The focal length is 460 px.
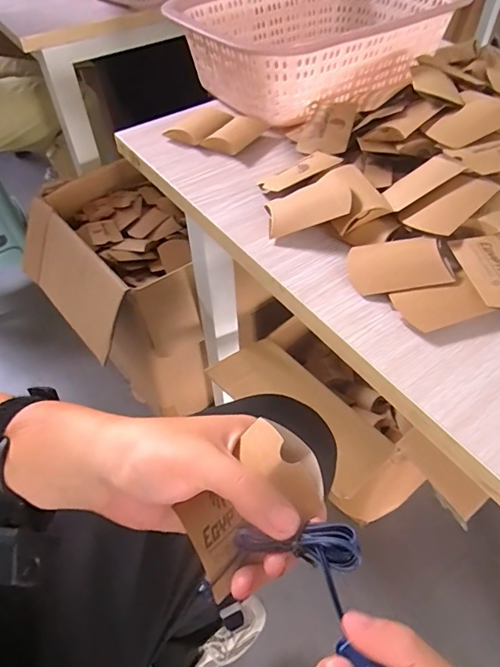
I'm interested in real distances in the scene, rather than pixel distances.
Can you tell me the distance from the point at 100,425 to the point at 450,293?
0.960 feet

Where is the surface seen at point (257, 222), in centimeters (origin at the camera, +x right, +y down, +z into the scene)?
(0.8, -11.3, 46.6)

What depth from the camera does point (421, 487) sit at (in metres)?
0.996

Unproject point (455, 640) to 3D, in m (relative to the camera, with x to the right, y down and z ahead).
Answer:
(0.395, 0.588, 0.881)

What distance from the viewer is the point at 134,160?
58.3 cm

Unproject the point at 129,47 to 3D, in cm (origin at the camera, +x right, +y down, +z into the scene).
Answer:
(-25.5, -60.6, 97.5)

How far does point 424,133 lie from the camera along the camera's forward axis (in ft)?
1.541

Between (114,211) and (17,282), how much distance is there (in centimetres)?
62.7

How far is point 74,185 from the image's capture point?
3.293 ft

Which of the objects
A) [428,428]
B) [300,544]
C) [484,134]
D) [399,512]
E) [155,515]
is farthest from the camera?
[399,512]

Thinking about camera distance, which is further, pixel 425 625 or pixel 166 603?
pixel 425 625

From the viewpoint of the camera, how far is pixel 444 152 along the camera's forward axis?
0.454 meters

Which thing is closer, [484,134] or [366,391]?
[484,134]

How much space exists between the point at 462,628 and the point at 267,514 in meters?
0.929

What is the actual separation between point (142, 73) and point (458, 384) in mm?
1015

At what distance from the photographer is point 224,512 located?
23.9cm

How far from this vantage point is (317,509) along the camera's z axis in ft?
0.721

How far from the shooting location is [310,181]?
1.544 feet

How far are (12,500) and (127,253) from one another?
67.9 cm

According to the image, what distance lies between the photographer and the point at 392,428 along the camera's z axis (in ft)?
2.830

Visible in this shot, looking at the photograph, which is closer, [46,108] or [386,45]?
[386,45]

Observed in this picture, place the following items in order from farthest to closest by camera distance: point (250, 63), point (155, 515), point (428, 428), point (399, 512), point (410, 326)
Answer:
point (399, 512)
point (250, 63)
point (410, 326)
point (428, 428)
point (155, 515)

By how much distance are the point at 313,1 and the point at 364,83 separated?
257 millimetres
